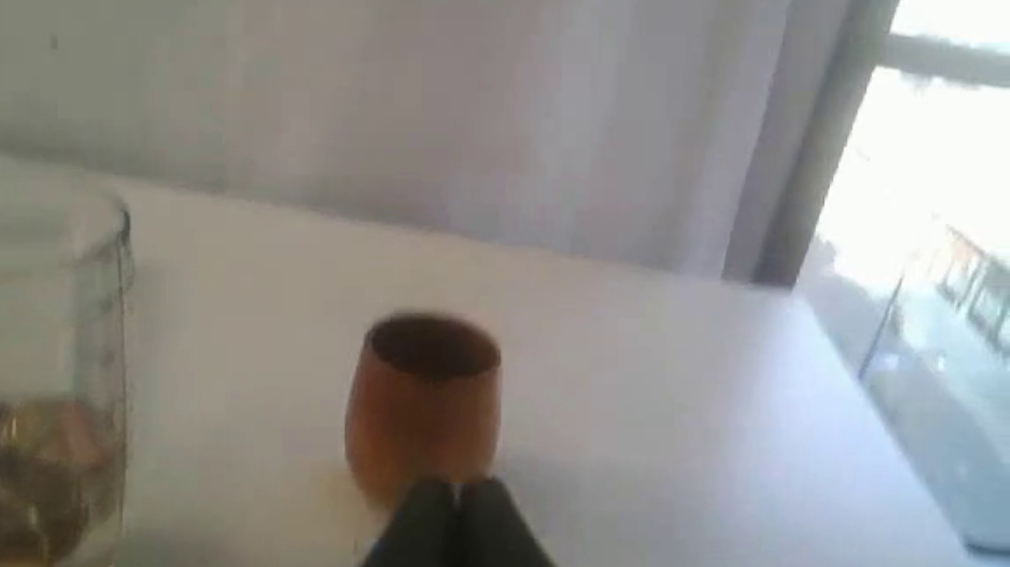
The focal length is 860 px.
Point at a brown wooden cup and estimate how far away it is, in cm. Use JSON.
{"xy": [424, 398], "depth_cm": 39.6}
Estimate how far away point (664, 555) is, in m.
0.42
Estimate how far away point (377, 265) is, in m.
0.67
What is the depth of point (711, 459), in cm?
49.5
